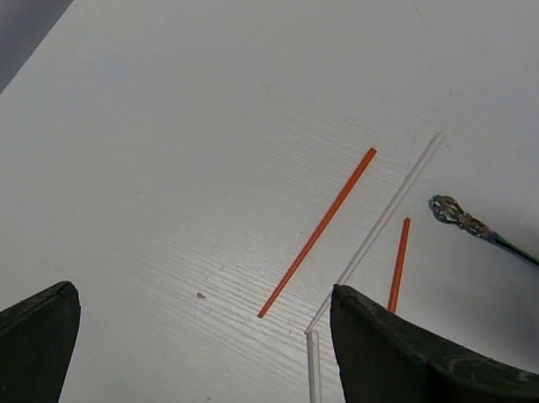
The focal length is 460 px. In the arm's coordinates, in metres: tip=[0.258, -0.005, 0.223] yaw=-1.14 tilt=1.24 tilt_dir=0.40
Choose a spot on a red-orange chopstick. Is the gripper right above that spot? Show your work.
Red-orange chopstick: at (357, 173)
Spot straight below the gripper: (188, 361)
Gap right in the image ≈ 0.147 m
Gap up in the image ≈ 0.165 m
Image right, in the arm's axes = (cos(yaw), sin(yaw)) = (cos(-1.14), sin(-1.14)) = (0.418, -0.909)
Image up, in the arm's axes = (-sin(yaw), cos(yaw)) = (0.909, 0.418)
Move = gap right × image right + gap up × image up = 0.147 × (0.418, -0.909) + 0.165 × (0.909, 0.418) = (0.211, -0.065) m
Goal = tip + move = (0.258, -0.005) + (0.211, -0.065) = (0.469, -0.070) m
Distance to move = √(0.211² + (-0.065)²) = 0.221 m
Lined up (within 0.02 m)? 0.221 ≥ 0.02, so no
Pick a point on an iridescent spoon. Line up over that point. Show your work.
Iridescent spoon: at (444, 208)
Spot straight below the gripper: (188, 361)
Gap right in the image ≈ 0.224 m
Gap up in the image ≈ 0.134 m
Image right, in the arm's axes = (cos(yaw), sin(yaw)) = (cos(-1.14), sin(-1.14)) = (0.418, -0.909)
Image up, in the arm's axes = (-sin(yaw), cos(yaw)) = (0.909, 0.418)
Move = gap right × image right + gap up × image up = 0.224 × (0.418, -0.909) + 0.134 × (0.909, 0.418) = (0.215, -0.148) m
Goal = tip + move = (0.258, -0.005) + (0.215, -0.148) = (0.473, -0.153) m
Distance to move = √(0.215² + (-0.148)²) = 0.261 m
Lined up before moving (within 0.02 m)? 0.261 ≥ 0.02, so no
